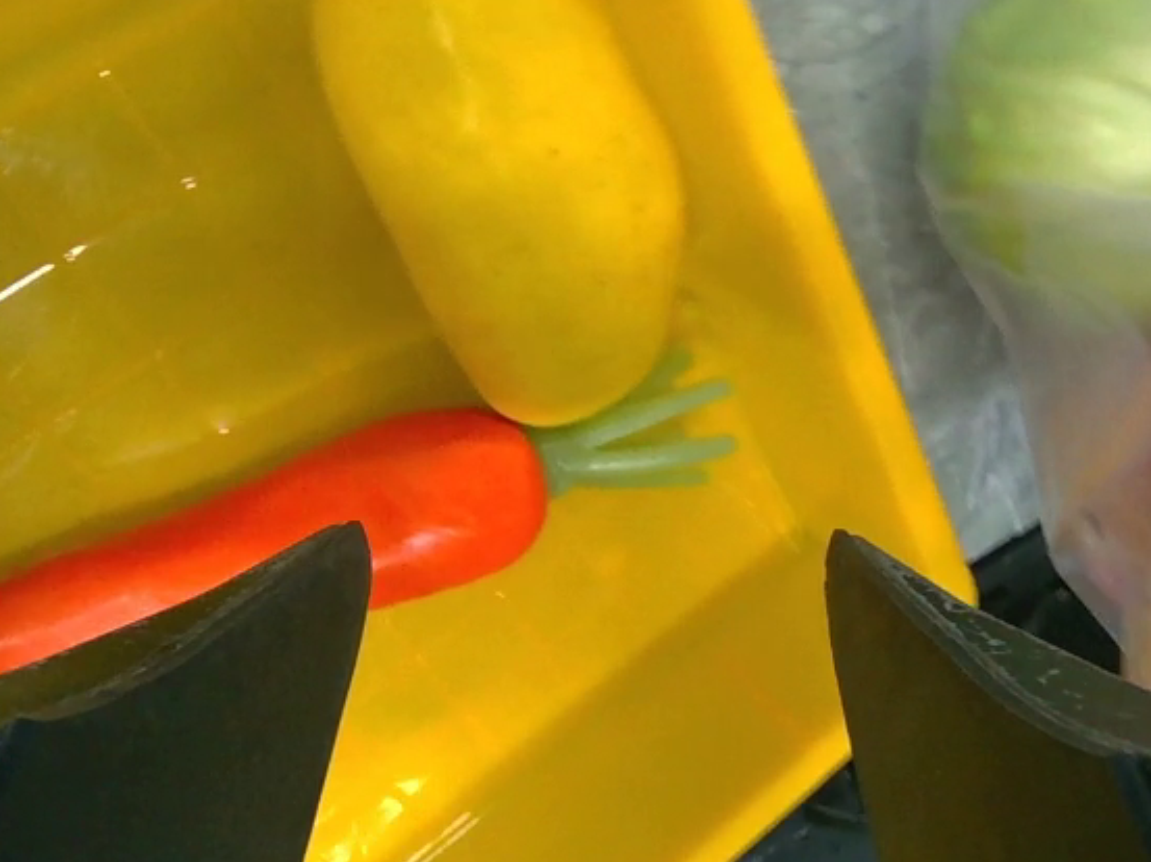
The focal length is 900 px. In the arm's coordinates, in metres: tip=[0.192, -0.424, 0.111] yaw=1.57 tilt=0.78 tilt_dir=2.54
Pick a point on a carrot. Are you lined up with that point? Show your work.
Carrot: at (442, 477)
Spot straight below the gripper: (480, 461)
Gap right in the image ≈ -0.008 m
Gap up in the image ≈ -0.003 m
Image right, in the arm's axes = (cos(yaw), sin(yaw)) = (cos(1.57), sin(1.57)) = (0.001, 1.000)
Image up, in the arm's axes = (-sin(yaw), cos(yaw)) = (-1.000, 0.001)
Move = gap right × image right + gap up × image up = -0.008 × (0.001, 1.000) + (-0.003) × (-1.000, 0.001) = (0.003, -0.008) m
Goal = tip + move = (0.192, -0.424) + (0.003, -0.008) = (0.195, -0.432) m
Length of the move = √(0.003² + (-0.008)²) = 0.009 m
Lined up (within 0.02 m)? 0.009 < 0.02, so yes
